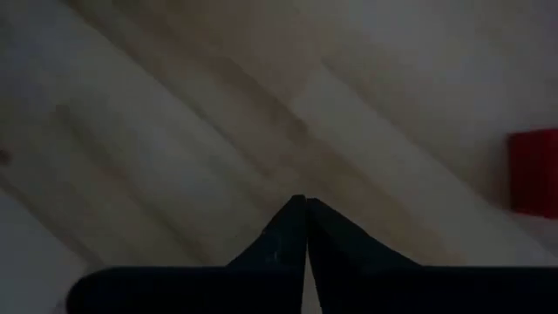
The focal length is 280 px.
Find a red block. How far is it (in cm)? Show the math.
Pixel: (533, 170)
Edges: (532, 131), (532, 215)
Size in pixels = 215 − 131 = 84 px
Physical size ≈ 3.2 cm
Distance from the camera = focal length × physical size ÷ size in pixels = 280 × 3.2 ÷ 84 = 10.7 cm
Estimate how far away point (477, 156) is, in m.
0.12
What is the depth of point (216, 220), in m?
0.11
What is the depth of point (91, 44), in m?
0.12
